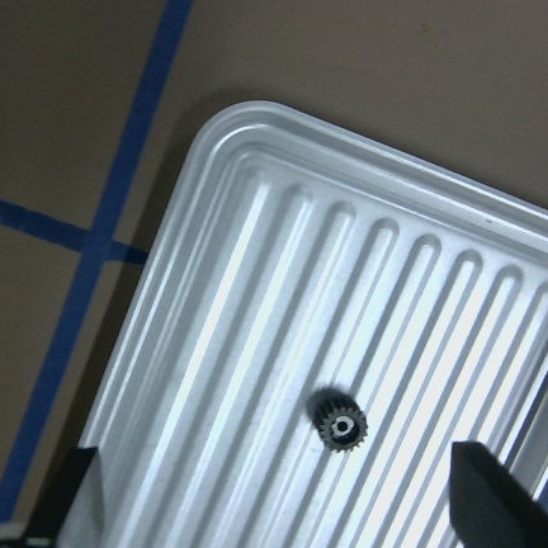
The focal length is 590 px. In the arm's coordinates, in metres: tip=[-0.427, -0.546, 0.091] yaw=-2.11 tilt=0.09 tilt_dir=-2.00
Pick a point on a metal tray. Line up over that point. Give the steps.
Metal tray: at (322, 259)
Going straight down, the gripper lands at: (239, 362)
Offset right in the image ≈ 0.037 m
Offset up in the image ≈ 0.044 m
Image right, in the arm's axes = (cos(yaw), sin(yaw)) = (cos(-2.11), sin(-2.11)) = (-0.513, -0.858)
Image up, in the arm's axes = (-sin(yaw), cos(yaw)) = (0.858, -0.513)
Move = offset right · image right + offset up · image up = 0.037 · (-0.513, -0.858) + 0.044 · (0.858, -0.513) = (0.019, -0.054) m
Goal = tip + move = (-0.427, -0.546) + (0.019, -0.054) = (-0.408, -0.600) m
Distance to move = √(0.019² + (-0.054)²) = 0.057 m
Lined up before moving (within 0.02 m)? 0.057 ≥ 0.02, so no
